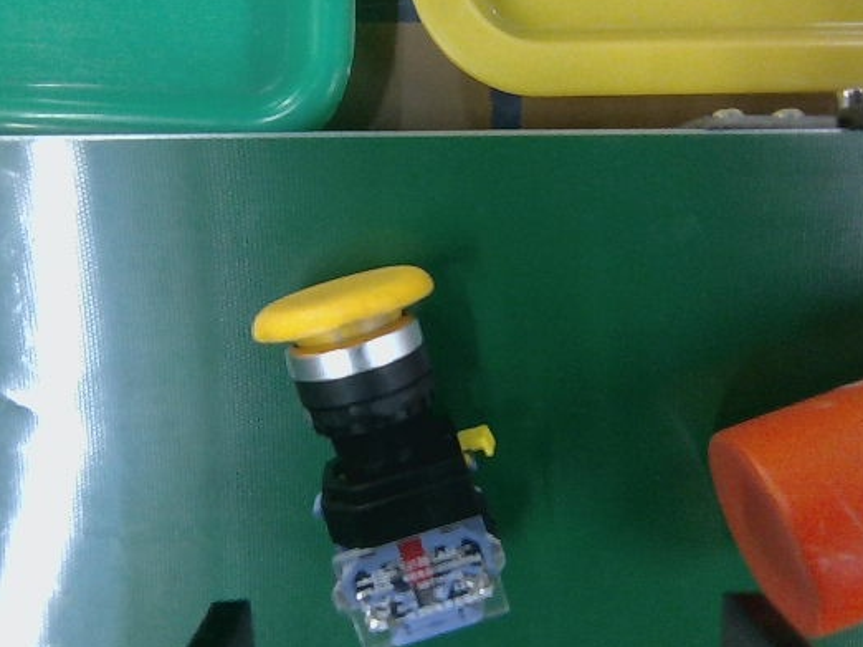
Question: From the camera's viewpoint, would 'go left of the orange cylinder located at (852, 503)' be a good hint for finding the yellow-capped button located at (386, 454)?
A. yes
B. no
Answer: A.

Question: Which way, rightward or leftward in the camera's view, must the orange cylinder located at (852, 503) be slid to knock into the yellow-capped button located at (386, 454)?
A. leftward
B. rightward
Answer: A.

